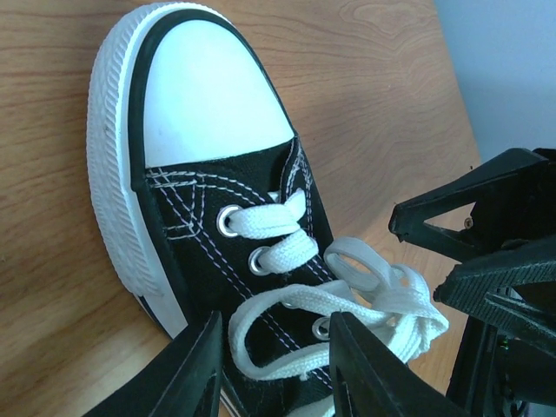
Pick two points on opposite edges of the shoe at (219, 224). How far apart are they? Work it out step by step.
Physical size ~ 8.3 cm
Edge pixels: (130, 291), (307, 159)
Apparent size = sqrt((307 - 130)**2 + (291 - 159)**2) = 221 px
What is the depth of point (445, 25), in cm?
54.7
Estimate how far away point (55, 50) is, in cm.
10.9
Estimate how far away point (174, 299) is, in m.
0.10
